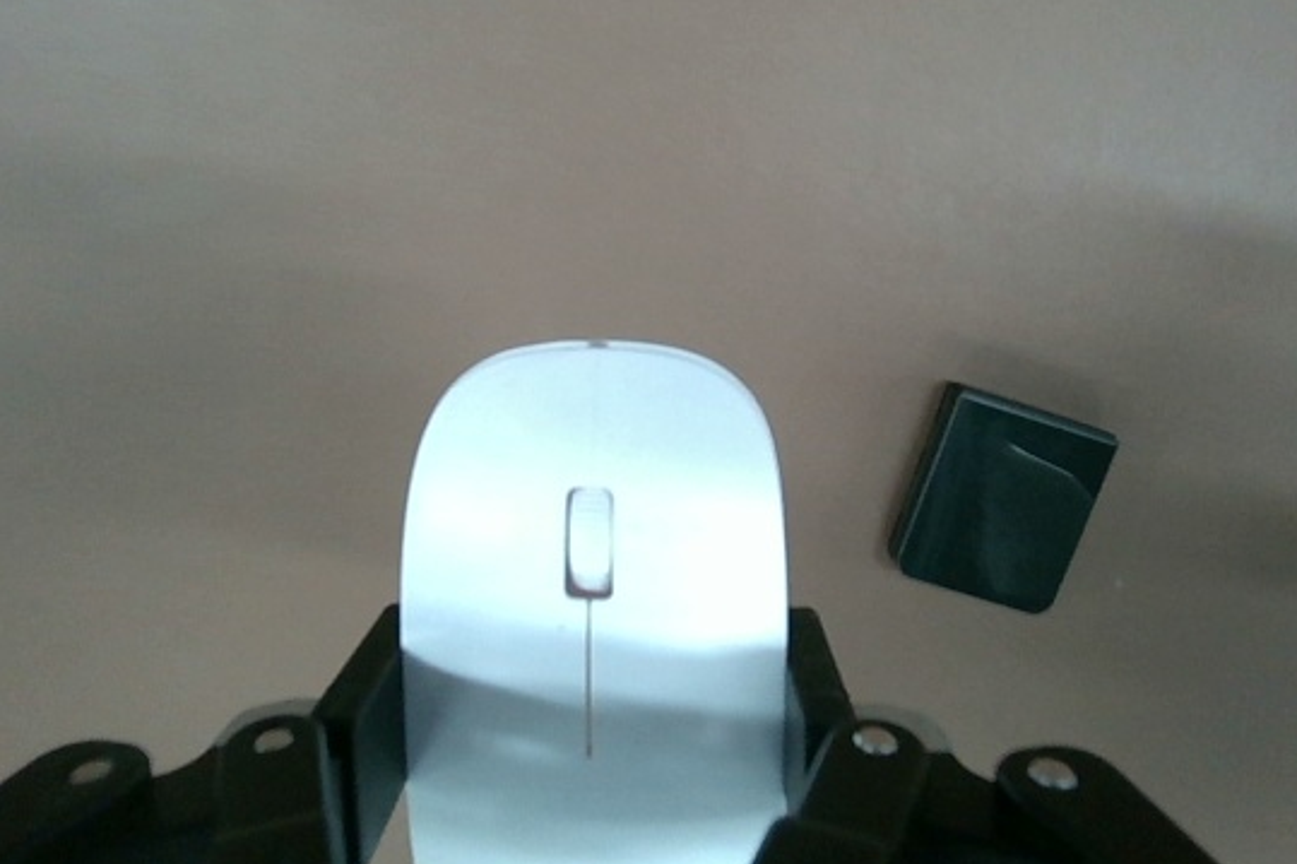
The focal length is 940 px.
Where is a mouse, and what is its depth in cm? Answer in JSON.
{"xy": [593, 571], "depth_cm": 13.7}
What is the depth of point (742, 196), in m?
0.379
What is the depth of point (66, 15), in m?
0.364
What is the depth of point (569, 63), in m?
0.370
